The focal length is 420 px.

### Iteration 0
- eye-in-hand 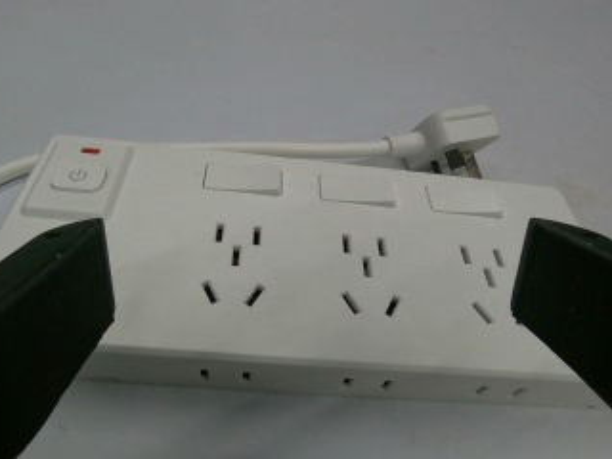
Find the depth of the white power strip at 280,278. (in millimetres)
I'd say 136 mm.
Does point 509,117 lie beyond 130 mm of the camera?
yes

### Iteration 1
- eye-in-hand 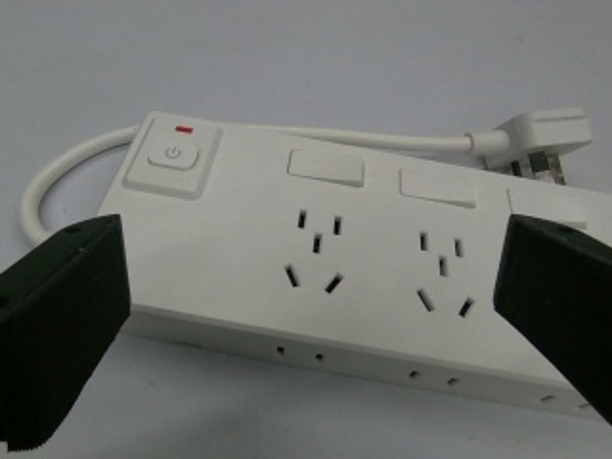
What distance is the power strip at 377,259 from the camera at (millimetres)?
Roughly 146 mm from the viewpoint.

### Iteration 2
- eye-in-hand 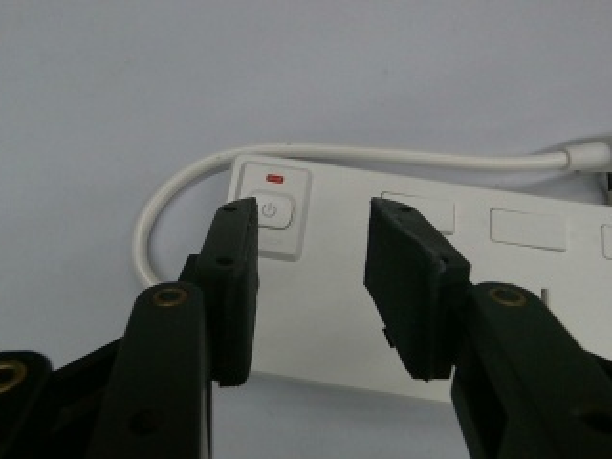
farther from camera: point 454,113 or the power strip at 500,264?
The farther one is point 454,113.
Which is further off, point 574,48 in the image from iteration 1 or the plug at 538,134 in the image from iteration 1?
Looks like point 574,48 in the image from iteration 1.

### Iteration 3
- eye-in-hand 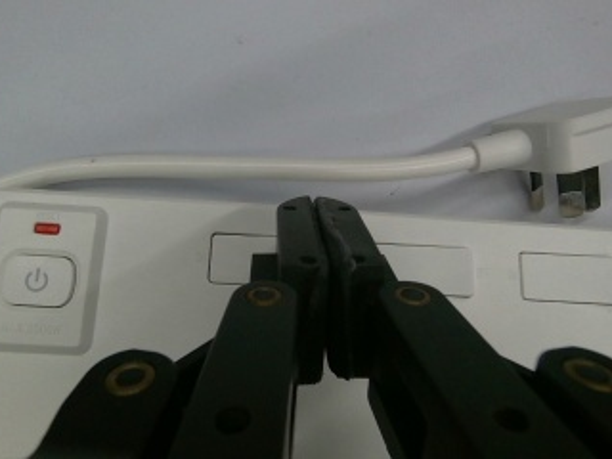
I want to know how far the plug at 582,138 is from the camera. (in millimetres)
Roughly 125 mm.
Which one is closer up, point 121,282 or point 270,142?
Should be point 121,282.
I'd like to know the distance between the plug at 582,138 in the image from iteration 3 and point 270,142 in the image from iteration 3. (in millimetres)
About 97 mm apart.

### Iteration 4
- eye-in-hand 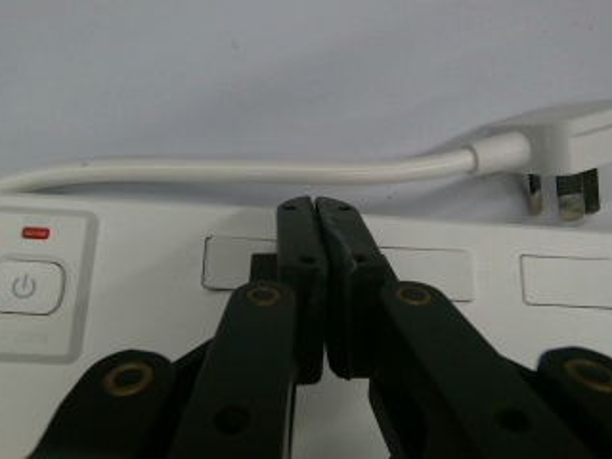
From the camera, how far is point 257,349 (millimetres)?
About 60 mm from the camera.
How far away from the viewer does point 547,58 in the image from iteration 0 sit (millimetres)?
The depth is 333 mm.

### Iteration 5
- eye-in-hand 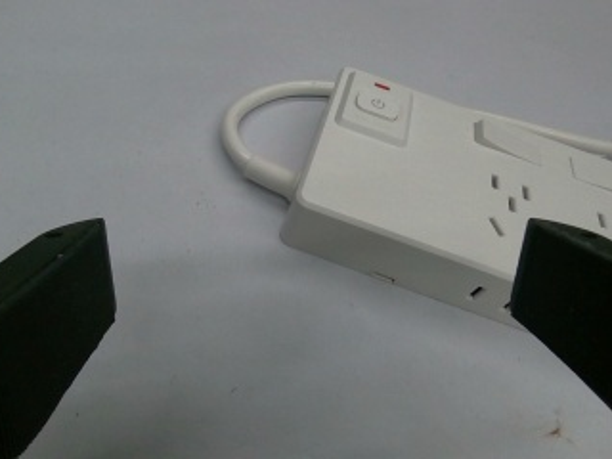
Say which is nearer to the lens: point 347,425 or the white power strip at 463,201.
The nearer one is point 347,425.
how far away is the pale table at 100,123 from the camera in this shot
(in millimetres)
Approximately 167 mm.
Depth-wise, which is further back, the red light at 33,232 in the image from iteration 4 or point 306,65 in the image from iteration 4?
I think point 306,65 in the image from iteration 4.
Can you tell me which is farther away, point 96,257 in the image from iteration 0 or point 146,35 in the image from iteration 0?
point 146,35 in the image from iteration 0
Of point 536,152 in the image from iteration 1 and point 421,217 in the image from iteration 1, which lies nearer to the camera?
Closer: point 421,217 in the image from iteration 1
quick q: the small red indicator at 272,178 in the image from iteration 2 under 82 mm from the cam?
no
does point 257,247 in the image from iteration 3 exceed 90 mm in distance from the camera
yes
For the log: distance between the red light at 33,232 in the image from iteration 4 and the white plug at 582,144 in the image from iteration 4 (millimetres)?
It comes to 155 mm.
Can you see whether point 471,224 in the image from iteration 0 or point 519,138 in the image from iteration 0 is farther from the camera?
Point 519,138 in the image from iteration 0, by depth.
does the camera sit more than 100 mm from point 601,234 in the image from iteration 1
yes
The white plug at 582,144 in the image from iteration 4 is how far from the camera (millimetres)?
124 mm.
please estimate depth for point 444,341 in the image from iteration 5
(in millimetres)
It's 150 mm away.
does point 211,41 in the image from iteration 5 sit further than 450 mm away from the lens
no
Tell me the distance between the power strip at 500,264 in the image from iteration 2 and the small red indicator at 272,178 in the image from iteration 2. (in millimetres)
~96 mm
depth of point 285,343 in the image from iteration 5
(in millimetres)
Looks like 135 mm.
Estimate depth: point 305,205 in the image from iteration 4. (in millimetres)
Estimated at 102 mm.
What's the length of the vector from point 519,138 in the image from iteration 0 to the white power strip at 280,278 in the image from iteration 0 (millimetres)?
Close to 198 mm.
